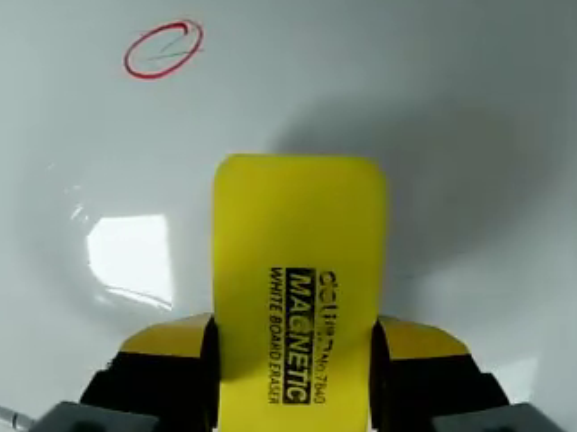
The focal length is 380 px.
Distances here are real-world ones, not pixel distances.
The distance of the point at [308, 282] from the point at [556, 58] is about 159 millimetres.
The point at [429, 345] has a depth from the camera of 86 millimetres.
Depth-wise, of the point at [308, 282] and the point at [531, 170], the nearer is the point at [308, 282].
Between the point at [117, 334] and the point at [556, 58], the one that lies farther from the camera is the point at [117, 334].
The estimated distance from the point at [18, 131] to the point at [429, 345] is 202 millimetres.
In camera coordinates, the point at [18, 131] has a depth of 156 millimetres.
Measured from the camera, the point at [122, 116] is 152 millimetres away.
